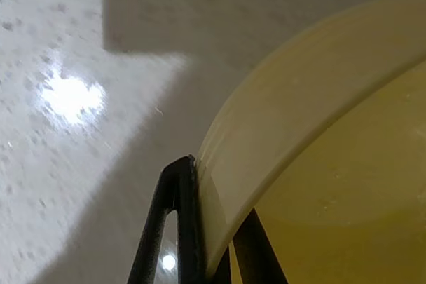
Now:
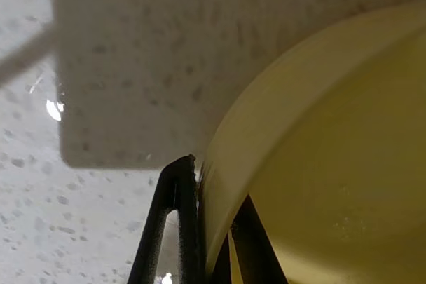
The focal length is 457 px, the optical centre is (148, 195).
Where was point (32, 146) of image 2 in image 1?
[18, 12]
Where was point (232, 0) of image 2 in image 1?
out of view
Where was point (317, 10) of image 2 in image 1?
out of view
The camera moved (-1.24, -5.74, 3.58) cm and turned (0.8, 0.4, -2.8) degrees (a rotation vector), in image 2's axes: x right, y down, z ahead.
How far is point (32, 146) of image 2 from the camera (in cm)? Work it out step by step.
Match in image 1: (18, 12)
Lens distortion: small
Without the rotation = (18, 12) rotated by (-0.8, -0.4, 2.8) degrees = (24, 13)
Shift in y = 13 - 146 = -133 px
Pixels from centre = 13 - 195 = -182 px
Depth = (focal length * move down - pixels from centre * move ahead) / shift = (457 * (-5.74) - (-182) * 3.58) / (-133) = (-2623.18 - (-651.56)) / (-133) = -1971.62 / (-133) = 14.8 cm
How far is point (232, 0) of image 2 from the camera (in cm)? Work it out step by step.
Match in image 1: out of view, so can't triangulate
Depth by eye ~ 12.5 cm
